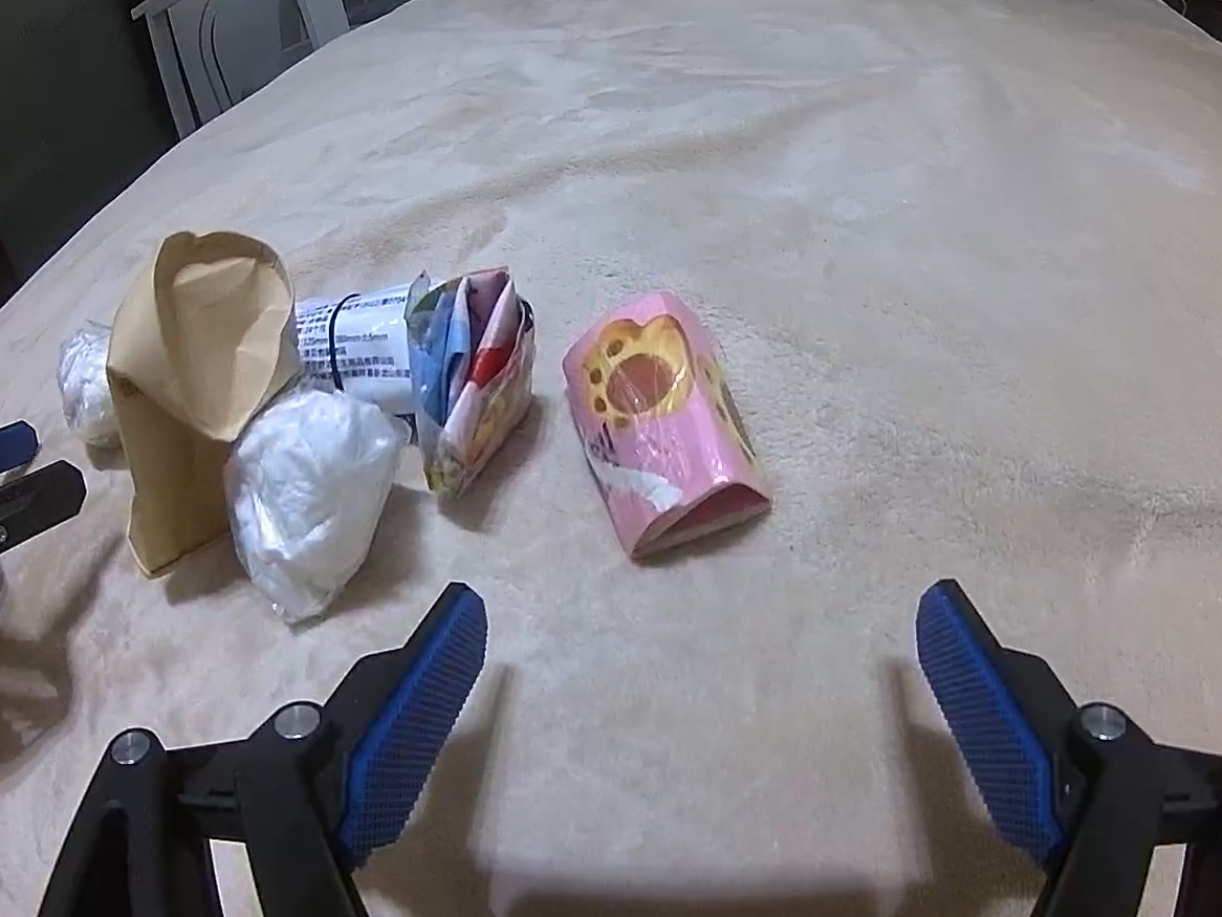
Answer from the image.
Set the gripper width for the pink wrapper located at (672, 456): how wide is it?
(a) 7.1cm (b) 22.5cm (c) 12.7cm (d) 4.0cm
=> (d) 4.0cm
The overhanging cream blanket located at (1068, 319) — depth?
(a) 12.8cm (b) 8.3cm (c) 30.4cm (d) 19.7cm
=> (d) 19.7cm
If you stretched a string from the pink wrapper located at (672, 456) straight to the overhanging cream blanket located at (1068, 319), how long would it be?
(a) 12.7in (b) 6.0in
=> (b) 6.0in
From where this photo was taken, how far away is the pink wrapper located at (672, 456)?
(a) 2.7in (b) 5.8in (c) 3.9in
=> (b) 5.8in
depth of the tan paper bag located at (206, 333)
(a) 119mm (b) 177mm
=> (a) 119mm
